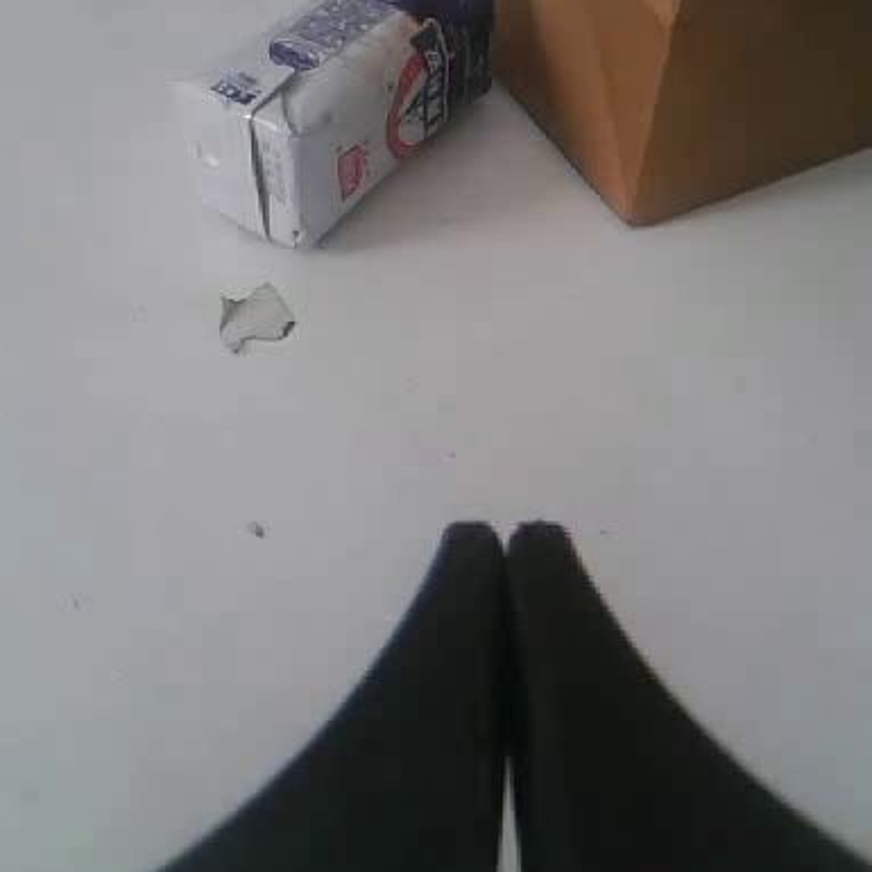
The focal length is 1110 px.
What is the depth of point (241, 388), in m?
0.29
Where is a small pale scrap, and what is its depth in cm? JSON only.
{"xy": [254, 320], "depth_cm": 30.9}
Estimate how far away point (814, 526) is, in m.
0.27
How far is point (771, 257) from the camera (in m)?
0.34
